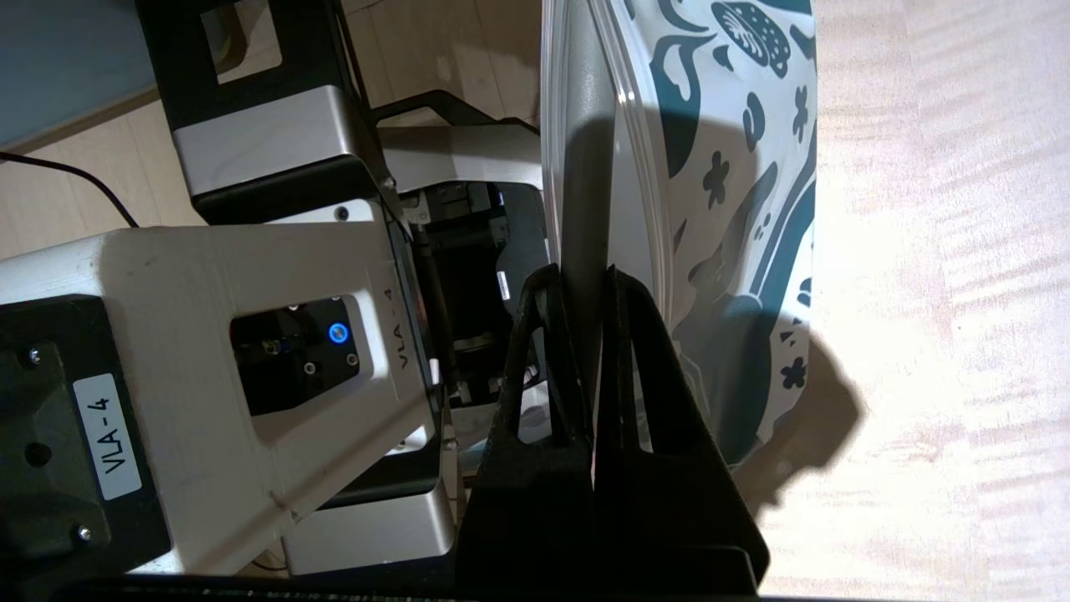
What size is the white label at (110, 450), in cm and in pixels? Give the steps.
True span ≈ 3.9 cm
Endpoints: (91, 377), (123, 494)
Span in pixels = √((123 − 91)² + (494 − 377)²) = 121 px
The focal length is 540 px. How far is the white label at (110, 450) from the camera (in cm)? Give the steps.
Depth = focal length × true span / span in pixels = 540 × 3.9 / 121 = 17.4 cm
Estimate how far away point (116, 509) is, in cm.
17.3
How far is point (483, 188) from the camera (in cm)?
76.9
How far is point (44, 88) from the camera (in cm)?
98.9
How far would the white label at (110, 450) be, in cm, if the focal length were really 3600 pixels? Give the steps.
Depth = focal length × true span / span in pixels = 3600 × 3.9 / 121 = 116.0 cm
